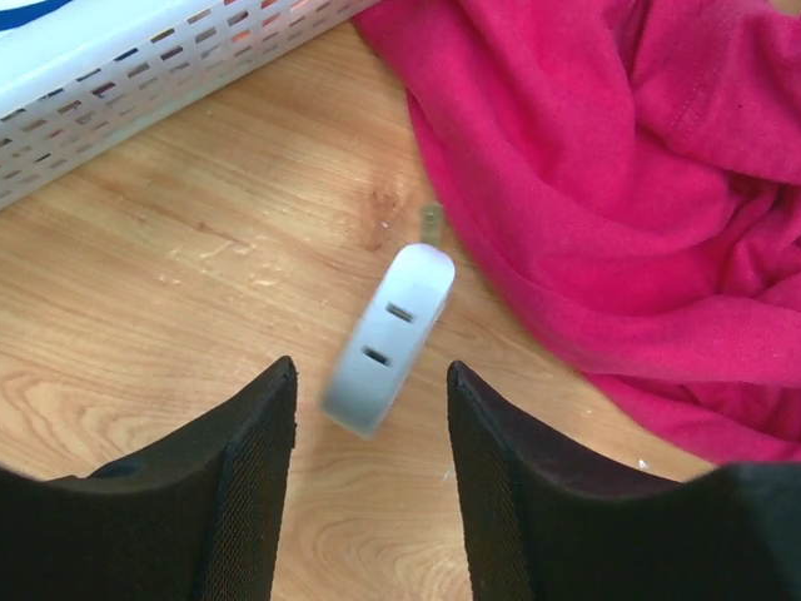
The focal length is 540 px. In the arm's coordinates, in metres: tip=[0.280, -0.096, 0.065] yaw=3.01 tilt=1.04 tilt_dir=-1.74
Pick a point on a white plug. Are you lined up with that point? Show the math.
White plug: at (408, 301)
Spot straight below the gripper: (362, 379)
Gap right in the image ~ 0.012 m
Gap up in the image ~ 0.023 m
Image right, in the arm's axes = (cos(yaw), sin(yaw)) = (cos(3.01), sin(3.01)) = (-0.991, 0.131)
Image up, in the arm's axes = (-sin(yaw), cos(yaw)) = (-0.131, -0.991)
Move = gap right * image right + gap up * image up = 0.012 * (-0.991, 0.131) + 0.023 * (-0.131, -0.991) = (-0.015, -0.021) m
Goal = tip + move = (0.280, -0.096) + (-0.015, -0.021) = (0.265, -0.117) m
Distance to move = sqrt((-0.015)**2 + (-0.021)**2) = 0.026 m
Lined up (within 0.02 m)? 0.026 >= 0.02, so no
